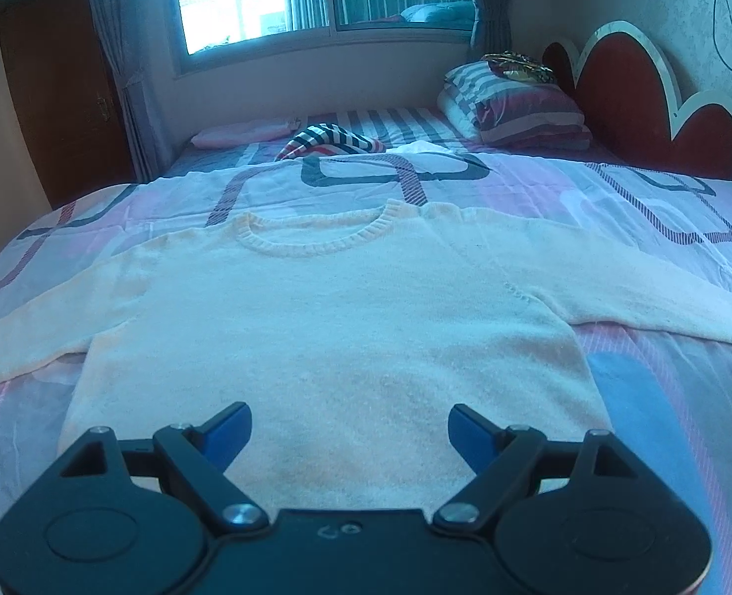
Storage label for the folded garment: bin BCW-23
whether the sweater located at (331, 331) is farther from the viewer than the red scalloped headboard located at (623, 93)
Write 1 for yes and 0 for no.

0

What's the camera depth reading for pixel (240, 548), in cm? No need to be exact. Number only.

5

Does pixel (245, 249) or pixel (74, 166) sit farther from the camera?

pixel (74, 166)

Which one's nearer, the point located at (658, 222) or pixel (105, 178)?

point located at (658, 222)

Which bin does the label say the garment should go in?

Bin BCW-23

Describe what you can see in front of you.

A cream long-sleeved knit top is spread flat on a bed with patterned covers, its sleeves stretched out to both sides. Behind it are striped pillows, a red headboard with a scalloped pale edge, and a window with curtains. Your dark gripper is at the bottom of the view.

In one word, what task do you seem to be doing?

Folding

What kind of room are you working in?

A bedroom

